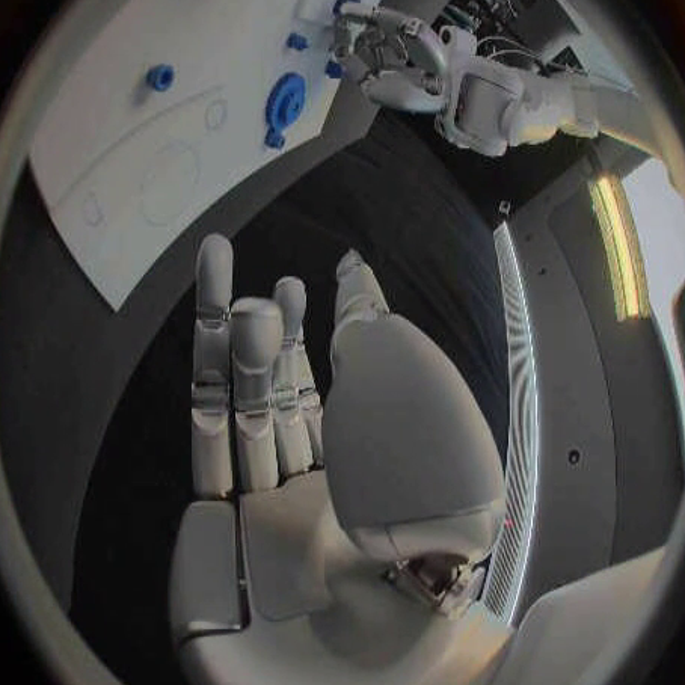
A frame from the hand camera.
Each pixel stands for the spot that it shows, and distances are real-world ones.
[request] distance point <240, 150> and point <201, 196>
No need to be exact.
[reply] 0.06 meters
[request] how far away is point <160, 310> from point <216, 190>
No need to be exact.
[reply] 0.13 meters
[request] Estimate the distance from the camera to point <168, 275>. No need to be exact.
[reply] 0.18 meters
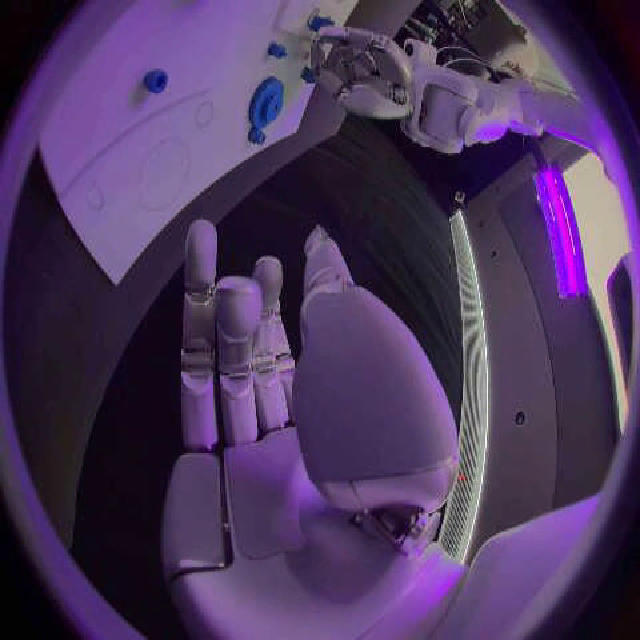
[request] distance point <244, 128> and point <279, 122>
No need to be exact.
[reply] 0.09 meters
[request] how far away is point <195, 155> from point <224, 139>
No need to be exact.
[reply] 0.05 meters
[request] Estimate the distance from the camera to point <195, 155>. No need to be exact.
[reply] 0.14 meters
